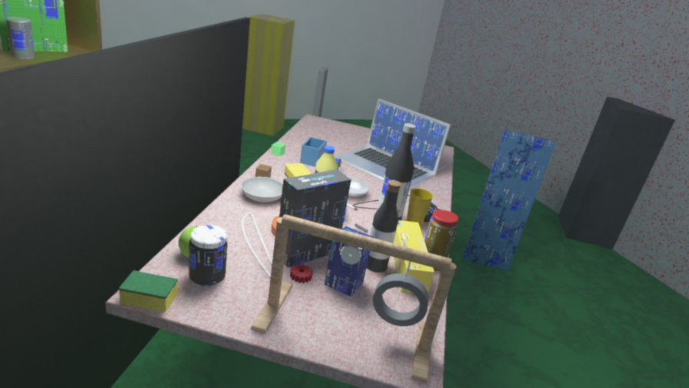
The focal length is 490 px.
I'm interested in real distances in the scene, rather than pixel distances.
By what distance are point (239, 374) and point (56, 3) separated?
4.791 ft

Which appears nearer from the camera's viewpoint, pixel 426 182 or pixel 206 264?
pixel 206 264

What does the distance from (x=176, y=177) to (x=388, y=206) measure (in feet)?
3.175

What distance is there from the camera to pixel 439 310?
0.916 m

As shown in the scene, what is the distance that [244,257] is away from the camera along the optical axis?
3.826ft

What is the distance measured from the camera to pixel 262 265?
1.139 m

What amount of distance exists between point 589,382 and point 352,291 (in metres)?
1.523

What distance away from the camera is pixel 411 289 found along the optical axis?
0.924 metres

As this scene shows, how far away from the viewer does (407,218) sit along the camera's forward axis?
1434 millimetres

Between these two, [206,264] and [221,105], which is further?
[221,105]

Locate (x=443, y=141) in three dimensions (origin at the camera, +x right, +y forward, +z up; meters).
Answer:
(0.351, 1.739, 0.187)

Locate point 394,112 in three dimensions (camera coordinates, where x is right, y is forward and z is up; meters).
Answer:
(0.189, 1.833, 0.304)

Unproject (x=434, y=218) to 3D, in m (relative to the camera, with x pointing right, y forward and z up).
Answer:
(0.219, 1.197, -0.059)

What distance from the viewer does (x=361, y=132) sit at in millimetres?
2105

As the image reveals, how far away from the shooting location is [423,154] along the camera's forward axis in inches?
70.66

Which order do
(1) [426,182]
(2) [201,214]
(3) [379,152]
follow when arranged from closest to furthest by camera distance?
(2) [201,214] → (1) [426,182] → (3) [379,152]

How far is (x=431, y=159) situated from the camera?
178.0 centimetres

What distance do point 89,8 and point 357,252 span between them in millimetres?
1495

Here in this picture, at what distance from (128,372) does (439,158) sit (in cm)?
134.6

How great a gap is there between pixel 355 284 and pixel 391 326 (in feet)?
0.409

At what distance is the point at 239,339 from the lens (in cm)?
93.0

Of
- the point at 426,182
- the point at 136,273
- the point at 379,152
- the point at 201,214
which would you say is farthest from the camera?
the point at 379,152
